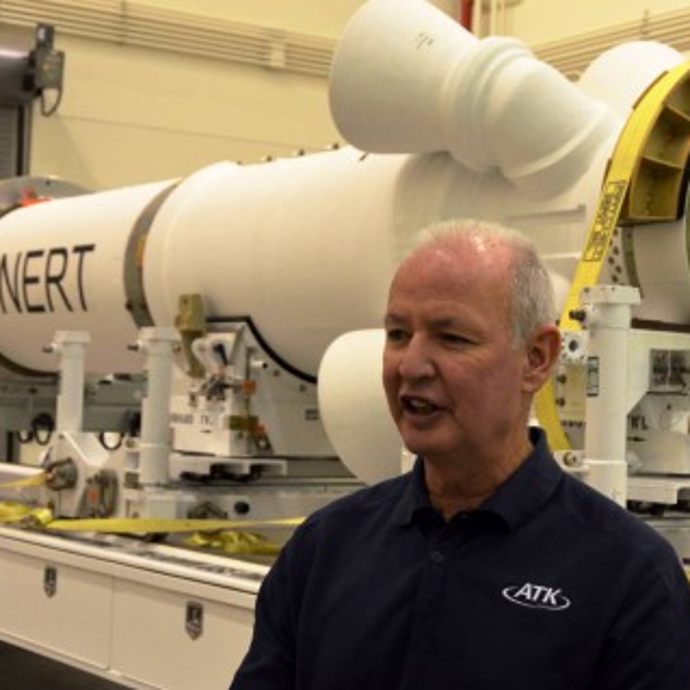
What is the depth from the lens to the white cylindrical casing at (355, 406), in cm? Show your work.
Edge pixels: (346, 332), (370, 484)
True size across the view ≈ 38.9 cm
Size in the image = √((370 - 346)² + (484 - 332)²) = 154 px
Focal length ≈ 1570 px
Distance from the camera = focal length · true size / size in the image = 1570 · 38.9 / 154 = 396.6 cm
